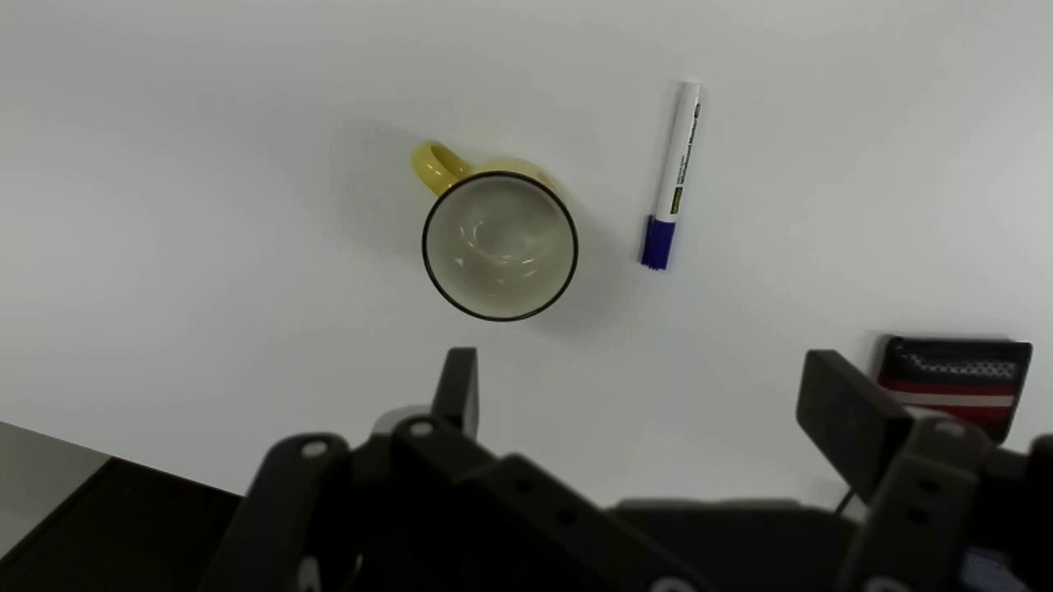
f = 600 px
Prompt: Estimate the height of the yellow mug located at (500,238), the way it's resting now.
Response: ~88 mm

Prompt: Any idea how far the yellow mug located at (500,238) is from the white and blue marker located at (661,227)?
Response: ~117 mm

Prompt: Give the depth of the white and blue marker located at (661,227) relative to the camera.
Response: ~434 mm

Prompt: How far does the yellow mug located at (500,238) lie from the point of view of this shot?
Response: ~448 mm

